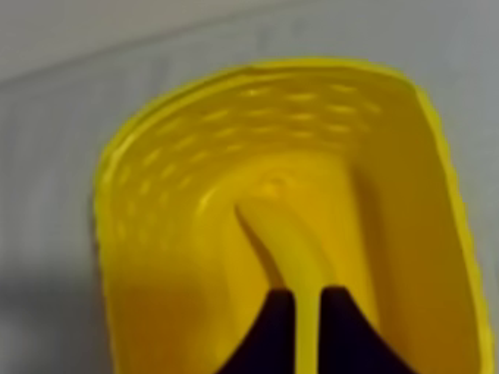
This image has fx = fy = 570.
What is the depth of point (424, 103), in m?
0.30
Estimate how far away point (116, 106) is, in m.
0.44
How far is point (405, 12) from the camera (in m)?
0.45
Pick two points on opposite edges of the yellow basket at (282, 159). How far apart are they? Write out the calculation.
Physical span: about 18.9 cm
Edge pixels: (105, 292), (465, 220)
Apparent span = sqrt((465 - 105)^2 + (292 - 220)^2) = 367 px
